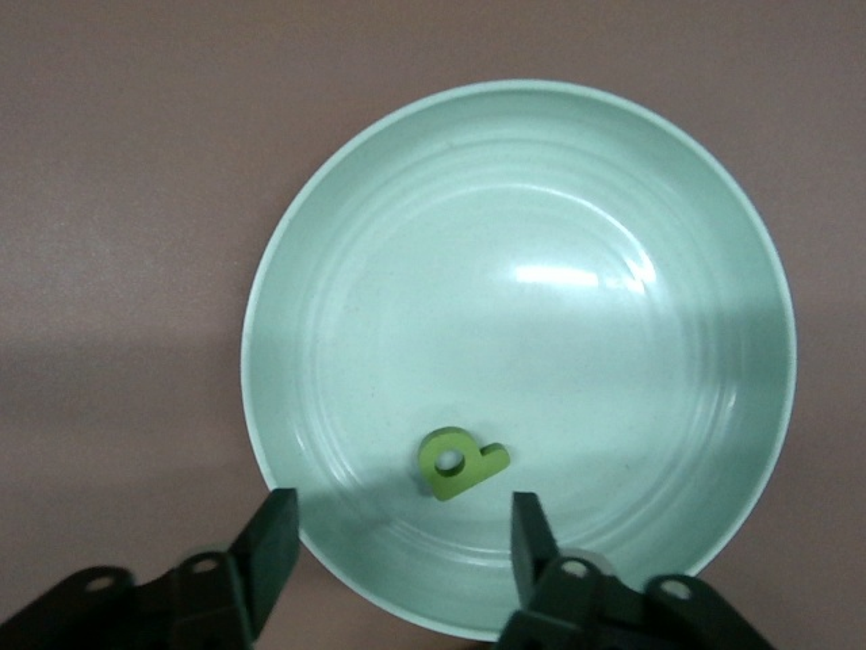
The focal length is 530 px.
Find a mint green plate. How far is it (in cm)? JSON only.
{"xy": [541, 244], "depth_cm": 20.1}
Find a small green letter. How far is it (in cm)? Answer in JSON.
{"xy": [460, 463], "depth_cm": 20.0}
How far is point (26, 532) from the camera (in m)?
0.198
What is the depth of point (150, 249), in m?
0.195
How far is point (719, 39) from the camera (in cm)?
20.7
